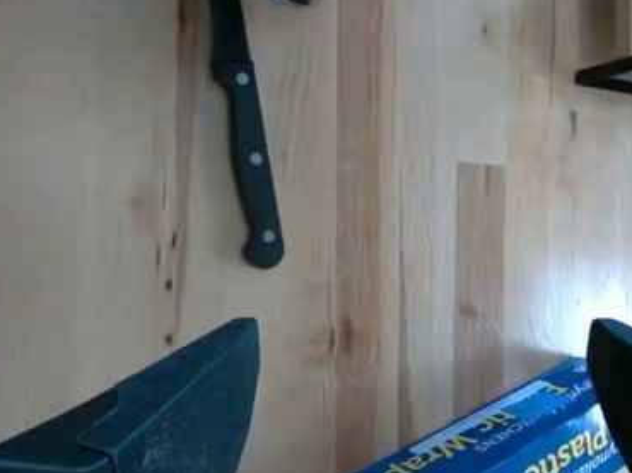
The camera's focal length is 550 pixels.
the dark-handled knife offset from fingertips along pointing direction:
18.9 cm.
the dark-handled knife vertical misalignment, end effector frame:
4.3 cm up.
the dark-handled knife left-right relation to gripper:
Left.
